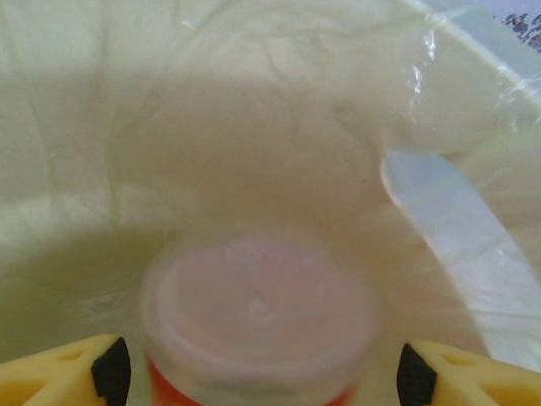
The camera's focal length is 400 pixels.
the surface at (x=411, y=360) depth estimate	8.7 centimetres
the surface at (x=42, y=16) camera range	10.6 centimetres
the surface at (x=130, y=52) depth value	11.9 centimetres
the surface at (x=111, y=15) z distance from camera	10.8 centimetres
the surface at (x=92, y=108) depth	14.1 centimetres
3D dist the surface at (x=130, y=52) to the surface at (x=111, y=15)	1.3 centimetres
